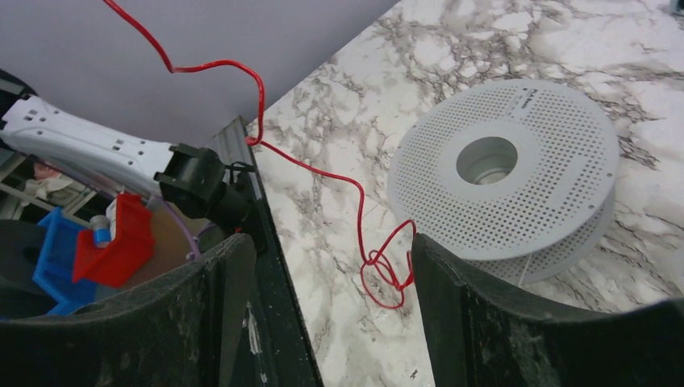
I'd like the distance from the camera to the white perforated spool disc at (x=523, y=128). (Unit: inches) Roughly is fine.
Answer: 13 inches
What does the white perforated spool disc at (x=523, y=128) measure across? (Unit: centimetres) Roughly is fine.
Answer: 19 centimetres
